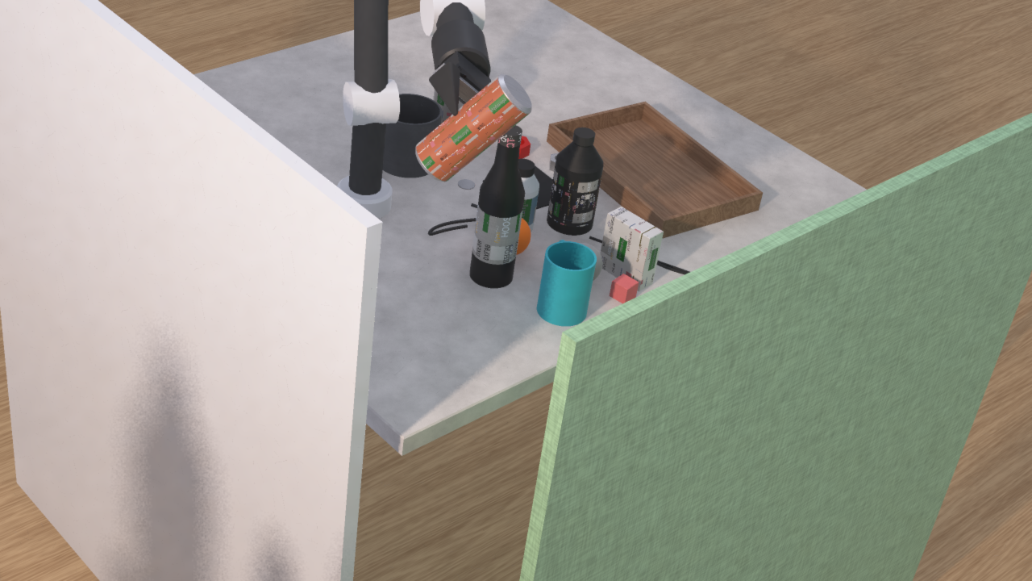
Estimate the distance that separates the tray at pixel (660, 169) and the bottle at pixel (576, 186). Reply in plain English.

I'd say 0.26 m.

What's the depth of the tray at pixel (660, 169) in this frame? Reply in plain English.

I'd say 2.41 m.

Need depth of the bottle at pixel (576, 186) from the camera. Reply in plain English.

The bottle at pixel (576, 186) sits about 2.19 m away.

the depth at the point at (534, 220)? Reply in plain English.

The point at (534, 220) sits about 2.23 m away.

Please verify whether the lens is less than 4.1 m from the point at (516, 311). (yes/no)

Yes

Let me know the depth of the point at (563, 158). Reply in plain English.

Approximately 2.19 m.

Is the point at (623, 235) located more distant from the camera compared to the point at (684, 155)? (yes/no)

No

